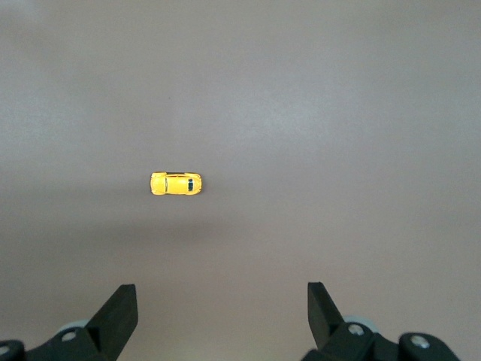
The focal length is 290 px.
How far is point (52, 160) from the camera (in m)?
0.61
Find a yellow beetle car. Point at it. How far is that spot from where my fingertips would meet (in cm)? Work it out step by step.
Where the fingertips would meet: pixel (223, 287), depth ≈ 16.4 cm
Yellow beetle car: pixel (164, 182), depth ≈ 58.5 cm
Ahead = object depth - fingertip depth = 58.5 - 16.4 = 42.1 cm
Right of the fingertips ≈ -14.6 cm
Down from the fingertips ≈ -5.8 cm
Distance = √(ahead² + right² + down²) = √(42.1² + (-14.6)² + (-5.8)²) = 44.9 cm
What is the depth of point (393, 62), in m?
0.61
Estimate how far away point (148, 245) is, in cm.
64.3
